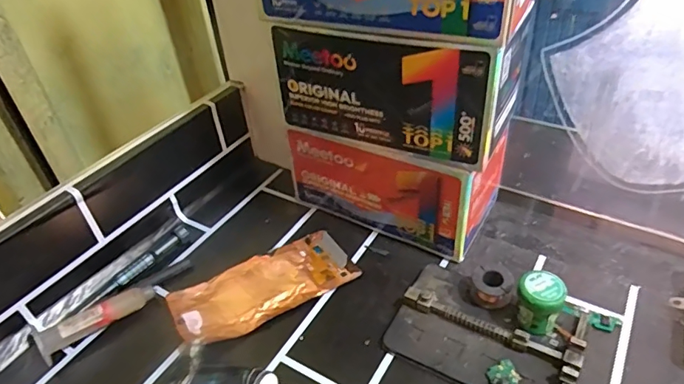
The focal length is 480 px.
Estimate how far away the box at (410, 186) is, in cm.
44.8
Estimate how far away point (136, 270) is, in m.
0.419
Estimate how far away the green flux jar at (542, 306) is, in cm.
34.8
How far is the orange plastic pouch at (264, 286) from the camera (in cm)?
40.9
